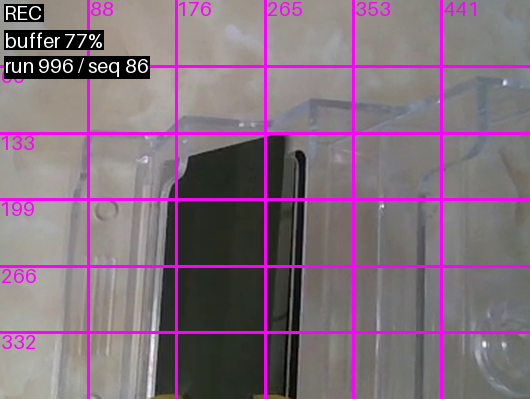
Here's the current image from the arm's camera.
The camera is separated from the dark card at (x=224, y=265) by 127 mm.
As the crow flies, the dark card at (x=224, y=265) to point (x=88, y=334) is 68 mm.
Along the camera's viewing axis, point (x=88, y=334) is 170 mm out.
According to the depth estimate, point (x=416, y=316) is 201 mm from the camera.
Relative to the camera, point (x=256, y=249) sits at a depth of 119 mm.
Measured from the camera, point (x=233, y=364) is 118 mm away.
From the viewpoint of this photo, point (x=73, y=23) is 183 mm away.
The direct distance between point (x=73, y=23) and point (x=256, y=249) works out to 114 mm.
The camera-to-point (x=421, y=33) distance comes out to 218 mm.
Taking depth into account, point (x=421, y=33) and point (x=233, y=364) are 155 mm apart.
